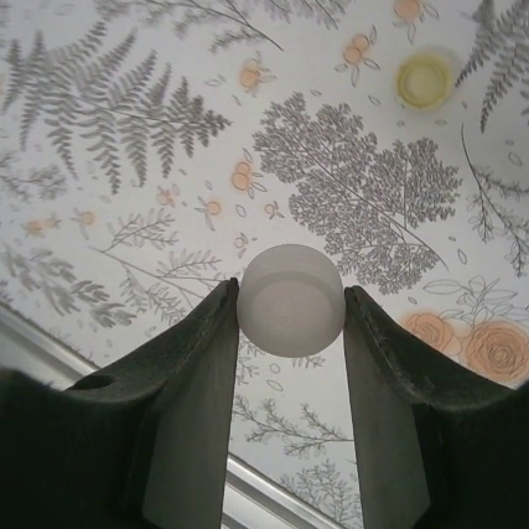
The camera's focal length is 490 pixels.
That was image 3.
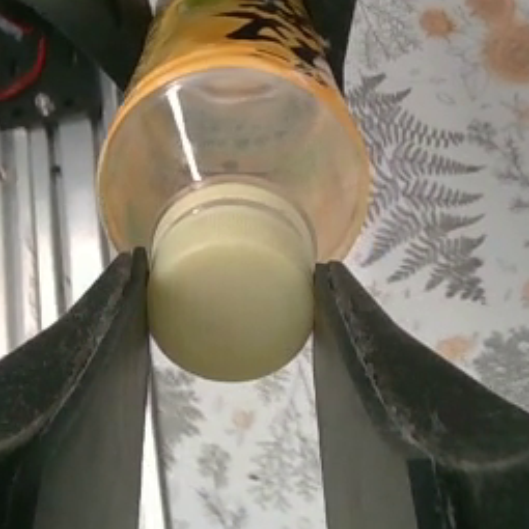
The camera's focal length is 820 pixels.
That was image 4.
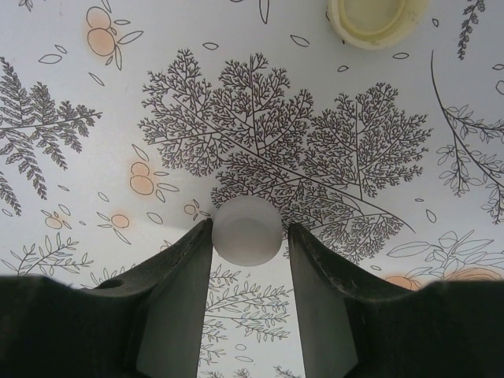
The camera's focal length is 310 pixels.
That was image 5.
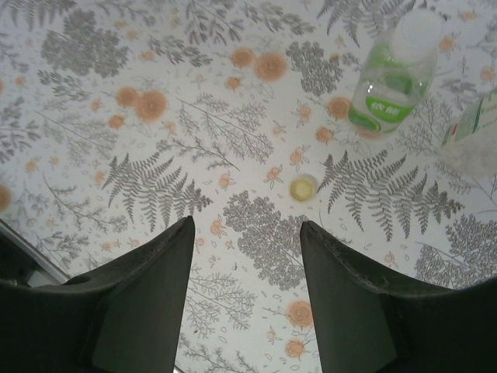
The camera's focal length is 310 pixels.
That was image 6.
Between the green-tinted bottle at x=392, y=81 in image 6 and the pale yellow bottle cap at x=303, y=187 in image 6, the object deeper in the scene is the pale yellow bottle cap.
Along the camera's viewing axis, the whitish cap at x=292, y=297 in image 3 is 5.3 inches out.
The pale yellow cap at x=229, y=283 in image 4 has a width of 1.1 inches.
